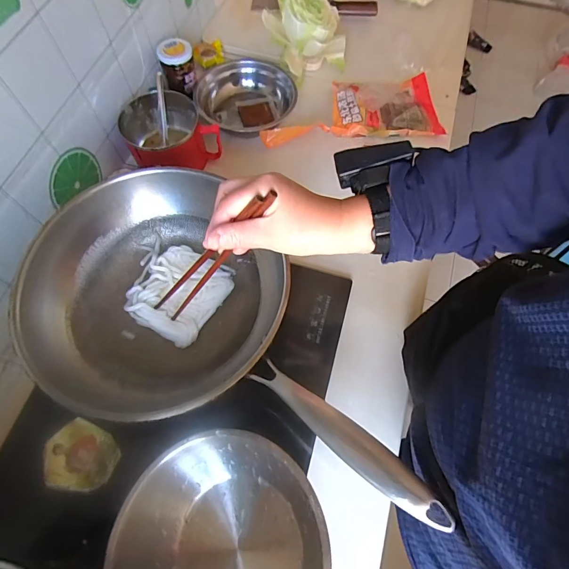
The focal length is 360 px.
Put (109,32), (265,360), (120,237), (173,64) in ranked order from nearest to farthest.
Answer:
1. (265,360)
2. (120,237)
3. (109,32)
4. (173,64)

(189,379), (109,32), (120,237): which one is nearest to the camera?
(189,379)

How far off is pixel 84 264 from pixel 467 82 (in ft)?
6.300

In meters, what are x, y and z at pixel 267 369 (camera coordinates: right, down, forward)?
(-0.018, 0.089, 0.375)

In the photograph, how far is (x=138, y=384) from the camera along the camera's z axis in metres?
0.435

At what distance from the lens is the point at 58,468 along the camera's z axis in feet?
1.580

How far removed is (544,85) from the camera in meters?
1.738

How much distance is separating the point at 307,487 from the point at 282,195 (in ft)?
0.825

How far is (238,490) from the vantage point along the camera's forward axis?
37.5 cm

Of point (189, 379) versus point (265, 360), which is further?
point (189, 379)

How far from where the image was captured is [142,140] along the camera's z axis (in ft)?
2.119

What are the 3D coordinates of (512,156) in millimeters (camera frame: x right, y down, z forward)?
(169, -95, 268)

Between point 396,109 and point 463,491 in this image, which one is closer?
point 463,491

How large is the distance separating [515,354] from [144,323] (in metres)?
0.409

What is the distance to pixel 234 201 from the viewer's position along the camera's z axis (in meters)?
0.322

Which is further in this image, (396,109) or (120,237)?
(396,109)

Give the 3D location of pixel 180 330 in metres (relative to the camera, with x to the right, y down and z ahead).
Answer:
(-0.134, 0.059, 0.465)

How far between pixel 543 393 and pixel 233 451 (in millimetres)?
281

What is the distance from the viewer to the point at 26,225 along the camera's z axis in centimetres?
51.4

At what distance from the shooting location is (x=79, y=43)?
51.6 centimetres

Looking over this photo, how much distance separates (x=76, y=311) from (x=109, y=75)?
0.397 m

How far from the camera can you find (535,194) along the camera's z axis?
0.919ft

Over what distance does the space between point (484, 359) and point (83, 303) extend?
1.565 ft
